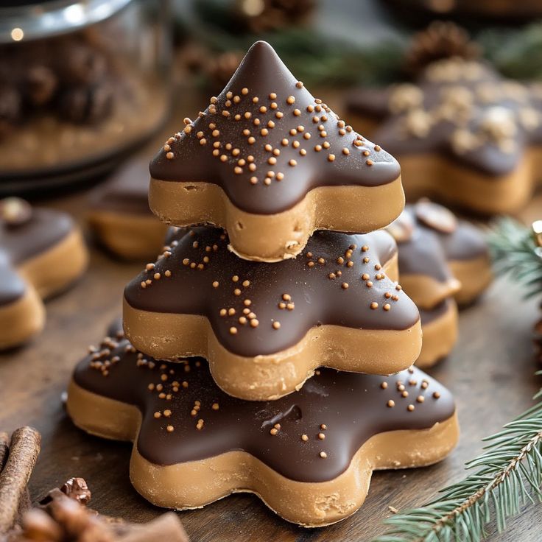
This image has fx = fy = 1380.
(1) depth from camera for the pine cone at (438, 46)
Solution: 72.7 centimeters
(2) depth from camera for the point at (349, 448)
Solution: 47.6 centimeters
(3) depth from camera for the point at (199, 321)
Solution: 46.6 centimeters
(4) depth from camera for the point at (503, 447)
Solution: 48.3 centimeters
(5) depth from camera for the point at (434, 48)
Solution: 72.8 centimeters
